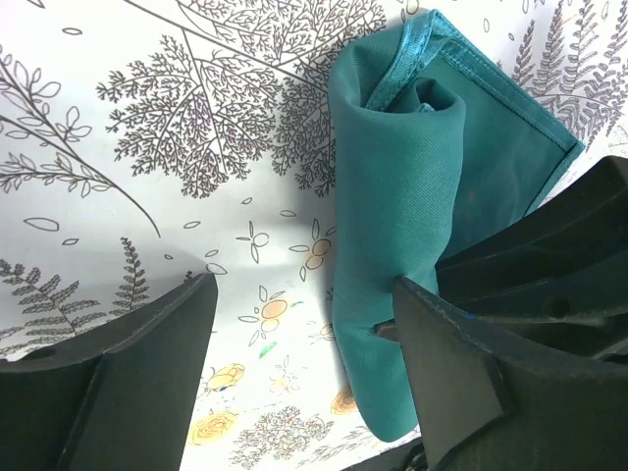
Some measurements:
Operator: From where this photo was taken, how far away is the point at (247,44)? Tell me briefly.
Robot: About 11.2cm from the camera.
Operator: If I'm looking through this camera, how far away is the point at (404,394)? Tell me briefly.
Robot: About 22.0cm.
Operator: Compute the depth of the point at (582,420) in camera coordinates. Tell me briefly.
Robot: It's 5.2cm away.
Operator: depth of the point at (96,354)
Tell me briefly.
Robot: Looks like 7.3cm.
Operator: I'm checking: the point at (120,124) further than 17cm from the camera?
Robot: No.
